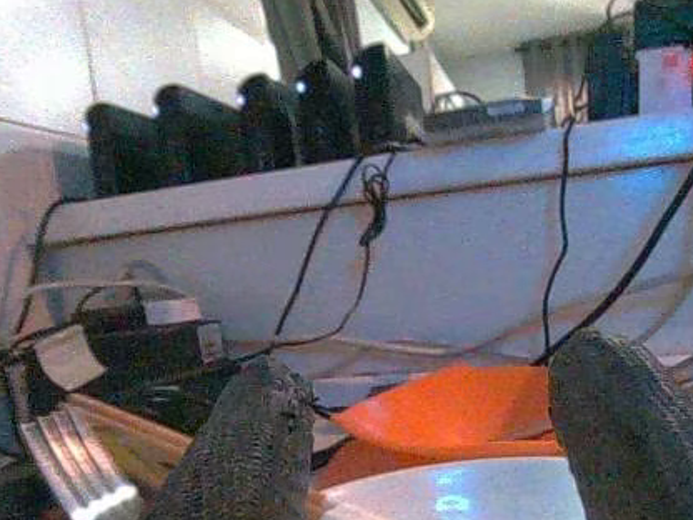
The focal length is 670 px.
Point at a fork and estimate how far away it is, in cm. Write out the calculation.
Location: (74, 465)
Opposite edges: (55, 495), (109, 454)
Size in the image = √((109 − 55)² + (495 − 454)²) = 68 px
Actual size ≈ 1.9 cm
Distance = focal length × actual size / size in the image = 670 × 1.9 / 68 = 18.7 cm
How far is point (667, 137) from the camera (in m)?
0.53
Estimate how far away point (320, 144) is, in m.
0.69
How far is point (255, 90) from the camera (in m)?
0.70
